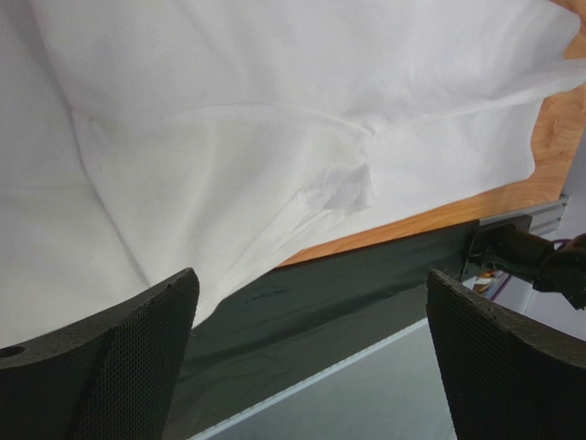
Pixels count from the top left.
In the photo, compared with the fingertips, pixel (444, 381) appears lower.
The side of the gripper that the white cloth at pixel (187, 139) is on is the left.
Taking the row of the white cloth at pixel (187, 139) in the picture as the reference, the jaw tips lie below it.
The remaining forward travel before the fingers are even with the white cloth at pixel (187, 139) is 8.3 cm.
